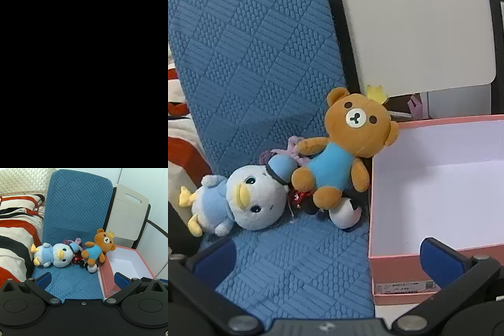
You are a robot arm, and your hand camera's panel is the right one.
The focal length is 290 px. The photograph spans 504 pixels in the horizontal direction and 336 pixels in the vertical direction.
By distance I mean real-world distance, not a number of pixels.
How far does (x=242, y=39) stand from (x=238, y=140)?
21.0 centimetres

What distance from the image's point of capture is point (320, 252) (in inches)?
18.58

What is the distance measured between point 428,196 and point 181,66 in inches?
21.95

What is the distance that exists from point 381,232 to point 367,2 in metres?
0.389

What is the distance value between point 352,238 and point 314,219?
9.3 centimetres

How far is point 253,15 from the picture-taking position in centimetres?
44.4

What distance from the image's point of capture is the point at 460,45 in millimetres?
447

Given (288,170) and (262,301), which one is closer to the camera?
(262,301)

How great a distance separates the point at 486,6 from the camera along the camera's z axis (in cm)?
40.4

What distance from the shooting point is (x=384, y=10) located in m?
0.429

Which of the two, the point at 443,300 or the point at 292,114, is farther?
the point at 292,114

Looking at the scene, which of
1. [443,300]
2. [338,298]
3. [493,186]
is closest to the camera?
[443,300]

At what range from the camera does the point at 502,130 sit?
488 mm

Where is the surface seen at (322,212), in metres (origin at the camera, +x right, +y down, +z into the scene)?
(-0.025, 0.085, 0.550)

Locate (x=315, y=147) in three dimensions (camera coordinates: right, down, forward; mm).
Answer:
(-34, -34, 477)

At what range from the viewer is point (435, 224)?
0.460 metres

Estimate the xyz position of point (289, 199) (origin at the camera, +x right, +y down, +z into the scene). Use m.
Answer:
(-0.089, 0.059, 0.542)

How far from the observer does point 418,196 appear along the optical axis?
20.56 inches

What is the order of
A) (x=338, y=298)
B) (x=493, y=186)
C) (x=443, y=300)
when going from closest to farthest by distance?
(x=443, y=300), (x=338, y=298), (x=493, y=186)

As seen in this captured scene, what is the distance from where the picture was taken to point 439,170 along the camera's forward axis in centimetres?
56.0

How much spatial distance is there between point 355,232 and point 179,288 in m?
0.441

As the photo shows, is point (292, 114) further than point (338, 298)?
Yes

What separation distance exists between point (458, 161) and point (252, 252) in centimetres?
43.7
